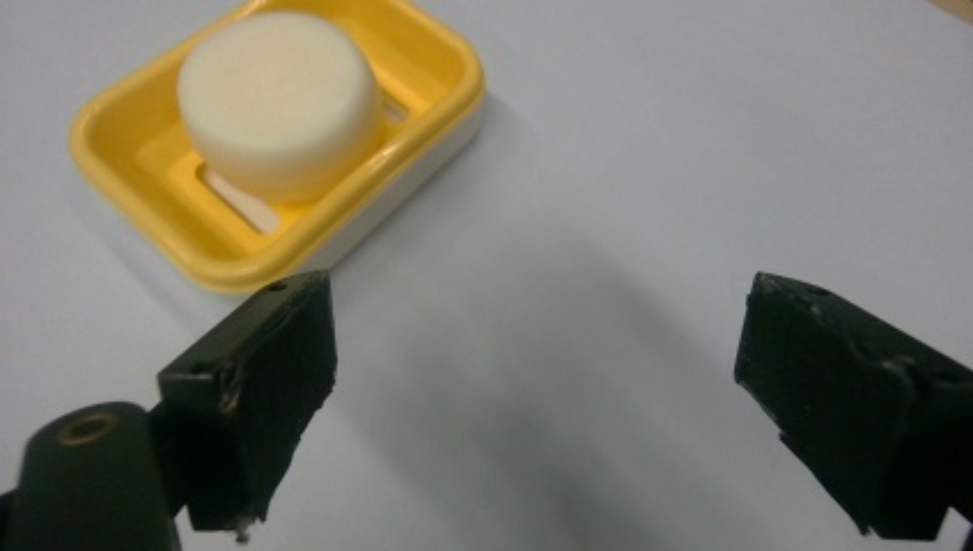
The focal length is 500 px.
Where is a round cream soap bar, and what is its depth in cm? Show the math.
Location: (278, 88)
Edge pixels: (220, 30), (339, 176)
Size in pixels = sqrt((339 - 220)**2 + (176 - 30)**2) = 188 px
Real size ~ 6.6 cm
Distance = focal length * real size / size in pixels = 500 * 6.6 / 188 = 17.6 cm
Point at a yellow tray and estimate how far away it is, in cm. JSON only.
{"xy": [136, 157], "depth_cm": 18.0}
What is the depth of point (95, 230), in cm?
18.7
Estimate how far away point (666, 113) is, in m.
0.23
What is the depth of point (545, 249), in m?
0.20
